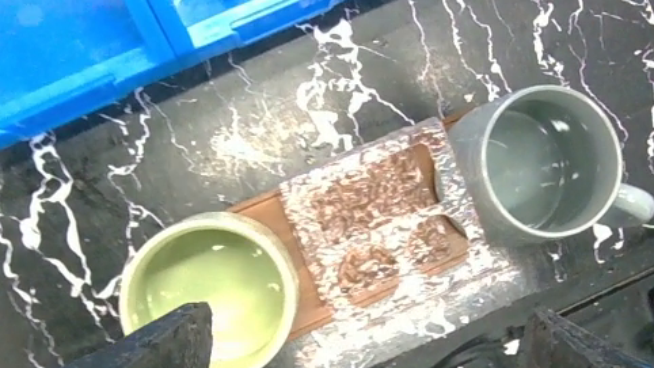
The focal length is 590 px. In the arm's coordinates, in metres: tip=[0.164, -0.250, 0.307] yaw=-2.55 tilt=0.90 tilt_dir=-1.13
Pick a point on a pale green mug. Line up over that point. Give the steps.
Pale green mug: at (215, 261)
Where the gripper would land: (309, 283)
Gap right in the picture ~ -0.057 m
Gap up in the picture ~ 0.012 m
Picture right, in the arm's axes = (cos(yaw), sin(yaw)) = (cos(-2.55), sin(-2.55)) = (-0.830, -0.558)
Picture up, in the arm's axes = (-sin(yaw), cos(yaw)) = (0.558, -0.830)
Move = gap right * picture right + gap up * picture up = -0.057 * (-0.830, -0.558) + 0.012 * (0.558, -0.830) = (0.054, 0.022) m
Target = tip + move = (0.164, -0.250) + (0.054, 0.022) = (0.218, -0.228) m
Length of the move = sqrt(0.054**2 + 0.022**2) = 0.058 m
Lined up before the move (within 0.02 m)? 0.058 >= 0.02, so no
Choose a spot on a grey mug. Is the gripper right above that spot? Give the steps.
Grey mug: at (535, 143)
Where the gripper would land: (309, 283)
Gap right in the picture ~ 0.169 m
Gap up in the picture ~ 0.097 m
Picture right, in the arm's axes = (cos(yaw), sin(yaw)) = (cos(-2.55), sin(-2.55)) = (-0.830, -0.558)
Picture up, in the arm's axes = (-sin(yaw), cos(yaw)) = (0.558, -0.830)
Move = gap right * picture right + gap up * picture up = 0.169 * (-0.830, -0.558) + 0.097 * (0.558, -0.830) = (-0.086, -0.175) m
Target = tip + move = (0.164, -0.250) + (-0.086, -0.175) = (0.078, -0.425) m
Length of the move = sqrt((-0.086)**2 + (-0.175)**2) = 0.195 m
Lined up (within 0.02 m)? 0.195 >= 0.02, so no
